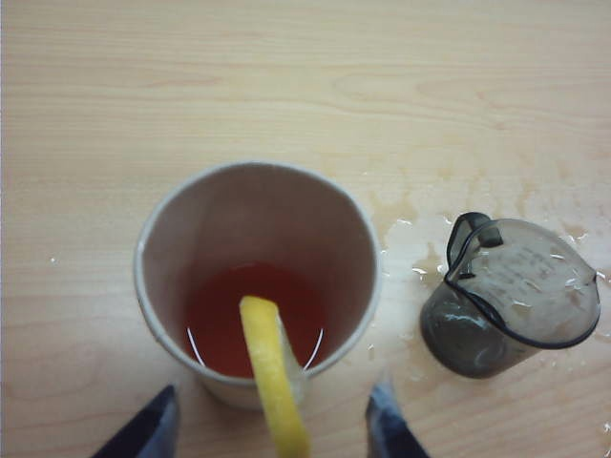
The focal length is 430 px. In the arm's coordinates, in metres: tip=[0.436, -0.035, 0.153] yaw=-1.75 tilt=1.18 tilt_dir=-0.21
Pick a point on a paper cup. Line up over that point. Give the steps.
Paper cup: at (172, 229)
Going straight down, the gripper lands at: (271, 403)
Error right in the image ≈ -0.037 m
Error up in the image ≈ 0.057 m
Image right, in the arm's axes = (cos(yaw), sin(yaw)) = (cos(-1.75), sin(-1.75)) = (-0.178, -0.984)
Image up, in the arm's axes = (-sin(yaw), cos(yaw)) = (0.984, -0.178)
Move = error right × image right + error up × image up = -0.037 × (-0.178, -0.984) + 0.057 × (0.984, -0.178) = (0.063, 0.026) m
Target = tip + move = (0.436, -0.035) + (0.063, 0.026) = (0.499, -0.009) m
Distance to move = √(0.063² + 0.026²) = 0.068 m
Lined up to begin with (within 0.02 m)? 0.068 ≥ 0.02, so no
